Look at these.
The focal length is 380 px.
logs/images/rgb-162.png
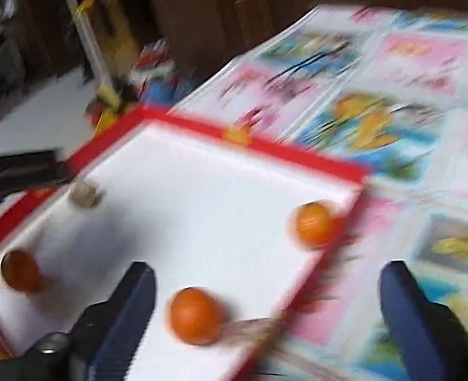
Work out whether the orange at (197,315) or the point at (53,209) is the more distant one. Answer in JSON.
{"estimate": "point at (53,209)"}

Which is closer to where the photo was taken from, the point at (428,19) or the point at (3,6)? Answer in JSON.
{"estimate": "point at (428,19)"}

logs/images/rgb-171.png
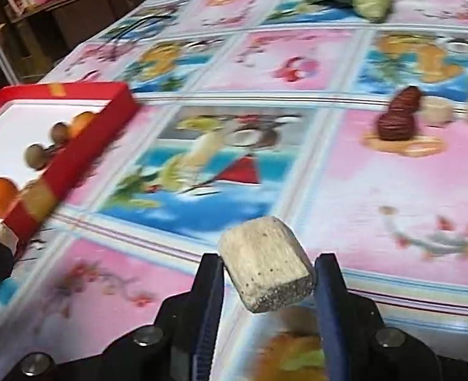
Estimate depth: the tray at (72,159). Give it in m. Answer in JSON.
{"estimate_m": 0.284}

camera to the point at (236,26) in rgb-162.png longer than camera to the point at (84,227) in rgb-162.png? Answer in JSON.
{"estimate": true}

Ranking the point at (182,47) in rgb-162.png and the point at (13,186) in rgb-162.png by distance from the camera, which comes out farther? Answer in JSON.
{"estimate": "point at (182,47) in rgb-162.png"}

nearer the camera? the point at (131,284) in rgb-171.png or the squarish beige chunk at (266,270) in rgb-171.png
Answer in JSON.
{"estimate": "squarish beige chunk at (266,270) in rgb-171.png"}

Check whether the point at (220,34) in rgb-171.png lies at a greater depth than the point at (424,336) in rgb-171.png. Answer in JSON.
{"estimate": true}

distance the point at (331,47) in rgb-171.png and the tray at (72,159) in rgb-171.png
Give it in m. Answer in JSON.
{"estimate_m": 0.249}

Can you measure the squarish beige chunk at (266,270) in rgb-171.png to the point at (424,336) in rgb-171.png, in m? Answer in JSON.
{"estimate_m": 0.083}

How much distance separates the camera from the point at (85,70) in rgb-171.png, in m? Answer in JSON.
{"estimate_m": 0.476}

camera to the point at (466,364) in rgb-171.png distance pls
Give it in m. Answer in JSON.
{"estimate_m": 0.063}

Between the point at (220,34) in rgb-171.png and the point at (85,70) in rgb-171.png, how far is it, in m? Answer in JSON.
{"estimate_m": 0.196}

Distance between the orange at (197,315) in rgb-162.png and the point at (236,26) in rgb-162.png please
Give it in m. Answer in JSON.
{"estimate_m": 1.416}

